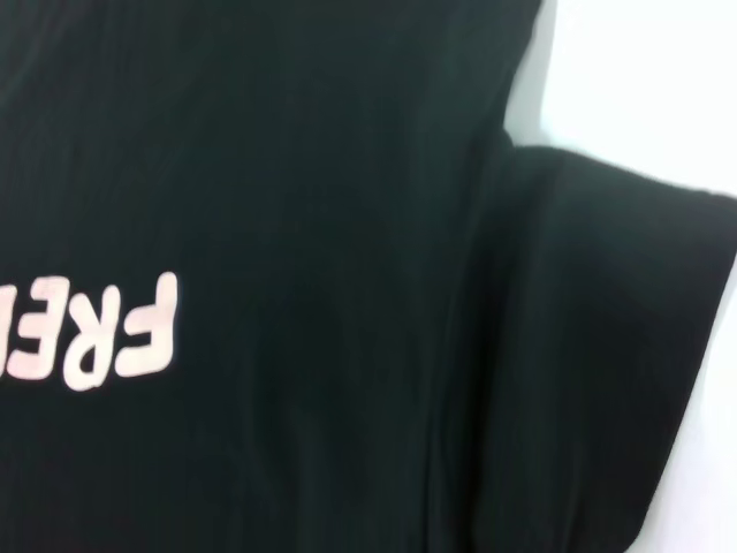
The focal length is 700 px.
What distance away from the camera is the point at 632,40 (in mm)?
272

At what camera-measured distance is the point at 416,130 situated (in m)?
0.295

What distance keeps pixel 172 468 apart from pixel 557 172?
0.660ft

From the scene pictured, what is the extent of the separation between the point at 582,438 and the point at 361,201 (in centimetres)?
13.1

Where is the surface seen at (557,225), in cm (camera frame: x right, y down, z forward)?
(6.6, -2.0, 25.4)

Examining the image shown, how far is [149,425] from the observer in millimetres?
315

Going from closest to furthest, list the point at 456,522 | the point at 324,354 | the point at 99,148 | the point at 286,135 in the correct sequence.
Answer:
1. the point at 456,522
2. the point at 324,354
3. the point at 286,135
4. the point at 99,148

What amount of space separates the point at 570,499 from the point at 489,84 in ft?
0.534

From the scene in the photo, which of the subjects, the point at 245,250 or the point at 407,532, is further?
the point at 245,250

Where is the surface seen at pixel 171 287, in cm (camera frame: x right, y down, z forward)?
(-9.7, 0.4, 33.3)

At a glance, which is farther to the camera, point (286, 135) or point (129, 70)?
point (129, 70)

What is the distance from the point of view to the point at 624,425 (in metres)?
0.229

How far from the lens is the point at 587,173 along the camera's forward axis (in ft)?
0.852

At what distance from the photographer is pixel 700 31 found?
0.855 feet

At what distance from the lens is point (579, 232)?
250 mm

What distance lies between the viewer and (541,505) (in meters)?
0.233

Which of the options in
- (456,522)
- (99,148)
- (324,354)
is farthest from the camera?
(99,148)

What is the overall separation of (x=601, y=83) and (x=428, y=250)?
9.3 cm

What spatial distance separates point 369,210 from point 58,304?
18.3cm

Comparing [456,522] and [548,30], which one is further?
[548,30]

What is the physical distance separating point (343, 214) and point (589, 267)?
0.106m

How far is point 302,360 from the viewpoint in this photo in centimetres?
28.7

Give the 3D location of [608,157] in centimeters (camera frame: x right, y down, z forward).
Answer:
(8.8, -4.6, 26.4)
